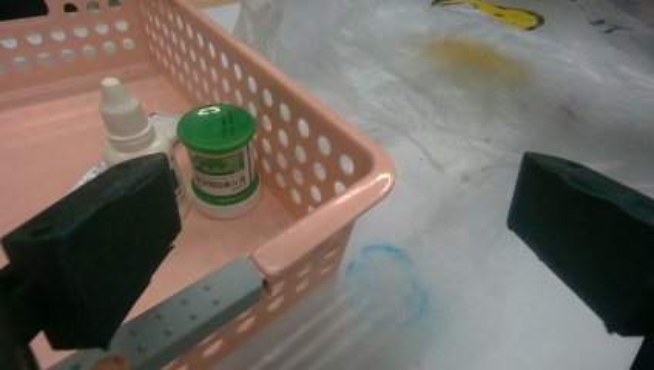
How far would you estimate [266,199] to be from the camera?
0.211m

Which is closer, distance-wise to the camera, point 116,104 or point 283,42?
point 116,104

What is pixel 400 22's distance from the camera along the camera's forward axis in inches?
16.49

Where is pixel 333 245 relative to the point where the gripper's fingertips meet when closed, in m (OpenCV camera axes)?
(-0.002, 0.032, 0.042)

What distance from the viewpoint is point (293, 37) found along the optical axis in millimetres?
370

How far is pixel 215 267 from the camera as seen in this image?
7.04 inches

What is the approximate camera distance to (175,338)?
79mm

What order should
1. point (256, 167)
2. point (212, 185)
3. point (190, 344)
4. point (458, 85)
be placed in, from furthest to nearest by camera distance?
point (458, 85), point (256, 167), point (212, 185), point (190, 344)

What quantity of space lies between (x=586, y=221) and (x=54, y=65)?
0.345m

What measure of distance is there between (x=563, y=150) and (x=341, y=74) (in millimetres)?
207

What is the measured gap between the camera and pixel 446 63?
0.361 metres

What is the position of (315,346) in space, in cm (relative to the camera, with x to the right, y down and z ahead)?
(-0.6, 7.7, 15.9)

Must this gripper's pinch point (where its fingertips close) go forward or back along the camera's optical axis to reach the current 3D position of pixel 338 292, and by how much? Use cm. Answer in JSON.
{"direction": "forward", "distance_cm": 7.2}

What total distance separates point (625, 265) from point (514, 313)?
14.0cm

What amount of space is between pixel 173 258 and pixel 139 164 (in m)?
0.123

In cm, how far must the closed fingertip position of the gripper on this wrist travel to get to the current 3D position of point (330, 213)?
1.4

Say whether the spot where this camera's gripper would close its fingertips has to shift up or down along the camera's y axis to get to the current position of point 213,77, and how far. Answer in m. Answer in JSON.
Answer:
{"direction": "up", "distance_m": 0.064}

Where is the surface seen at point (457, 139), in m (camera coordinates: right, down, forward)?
(0.107, -0.038, 0.277)

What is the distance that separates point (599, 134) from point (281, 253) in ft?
1.114

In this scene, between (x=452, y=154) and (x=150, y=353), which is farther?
(x=452, y=154)

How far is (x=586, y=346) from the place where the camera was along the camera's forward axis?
0.565 ft

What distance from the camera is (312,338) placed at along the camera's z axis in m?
0.162

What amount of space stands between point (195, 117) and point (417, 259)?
147 mm

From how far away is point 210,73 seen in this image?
8.43 inches

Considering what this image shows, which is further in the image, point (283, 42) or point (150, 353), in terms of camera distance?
point (283, 42)

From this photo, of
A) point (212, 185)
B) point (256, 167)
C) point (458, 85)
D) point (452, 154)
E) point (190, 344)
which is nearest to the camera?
point (190, 344)

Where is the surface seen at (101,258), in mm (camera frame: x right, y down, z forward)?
(-40, 13, 58)
